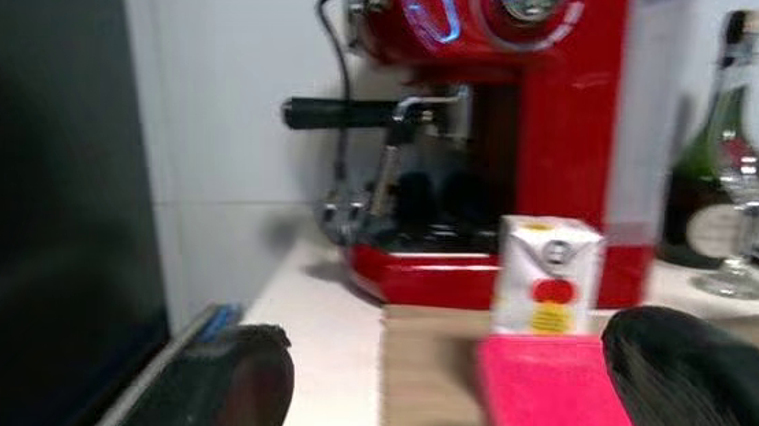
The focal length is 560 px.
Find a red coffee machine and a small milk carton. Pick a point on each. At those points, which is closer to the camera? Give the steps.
Red coffee machine: at (540, 54), depth ≈ 38.2 cm
Small milk carton: at (552, 255), depth ≈ 25.4 cm
Comparison: 25.4 < 38.2
Answer: small milk carton
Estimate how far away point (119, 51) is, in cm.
53.8
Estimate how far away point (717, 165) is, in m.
0.52
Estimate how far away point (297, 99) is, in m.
0.48
